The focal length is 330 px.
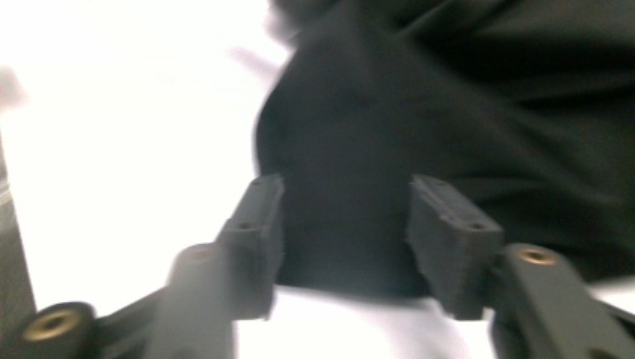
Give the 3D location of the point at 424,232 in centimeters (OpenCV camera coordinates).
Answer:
(2.8, 1.4, 8.4)

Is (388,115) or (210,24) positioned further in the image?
(210,24)

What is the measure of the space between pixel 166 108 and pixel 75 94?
2.90 inches

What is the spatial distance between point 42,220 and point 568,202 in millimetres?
217

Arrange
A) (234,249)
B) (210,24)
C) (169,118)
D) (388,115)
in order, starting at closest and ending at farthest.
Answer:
(234,249) < (388,115) < (169,118) < (210,24)

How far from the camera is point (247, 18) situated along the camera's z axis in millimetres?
242

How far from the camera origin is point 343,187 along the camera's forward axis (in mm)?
126

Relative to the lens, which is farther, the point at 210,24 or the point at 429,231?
the point at 210,24

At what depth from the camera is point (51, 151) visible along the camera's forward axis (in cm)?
18.4

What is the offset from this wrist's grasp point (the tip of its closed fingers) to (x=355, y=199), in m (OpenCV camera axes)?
(0.005, 0.001, 0.008)

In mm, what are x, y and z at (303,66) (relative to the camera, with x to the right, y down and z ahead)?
(-7, -56, 162)

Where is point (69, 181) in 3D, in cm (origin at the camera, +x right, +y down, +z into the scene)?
(-12.9, 0.1, 16.9)

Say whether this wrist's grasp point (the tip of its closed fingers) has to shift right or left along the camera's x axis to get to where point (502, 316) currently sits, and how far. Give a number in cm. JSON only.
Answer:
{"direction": "right", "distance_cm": 2.7}

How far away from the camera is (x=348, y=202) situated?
121 mm

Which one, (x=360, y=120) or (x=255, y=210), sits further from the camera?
(x=360, y=120)

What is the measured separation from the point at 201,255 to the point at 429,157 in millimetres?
93

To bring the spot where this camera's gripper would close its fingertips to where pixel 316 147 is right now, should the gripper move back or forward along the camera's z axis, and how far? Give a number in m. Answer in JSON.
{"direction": "forward", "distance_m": 0.029}

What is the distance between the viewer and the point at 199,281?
0.197 feet

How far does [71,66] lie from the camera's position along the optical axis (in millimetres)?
234

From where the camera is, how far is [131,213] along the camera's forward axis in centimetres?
15.3

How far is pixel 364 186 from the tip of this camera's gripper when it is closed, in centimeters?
1.5

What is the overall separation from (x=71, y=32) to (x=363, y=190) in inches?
11.42

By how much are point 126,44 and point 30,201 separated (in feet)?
0.45

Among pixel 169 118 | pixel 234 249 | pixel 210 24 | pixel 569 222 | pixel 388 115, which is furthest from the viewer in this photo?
pixel 210 24

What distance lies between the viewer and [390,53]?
146 mm

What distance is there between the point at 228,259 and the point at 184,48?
8.21 inches

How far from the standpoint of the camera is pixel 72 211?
15.8 centimetres
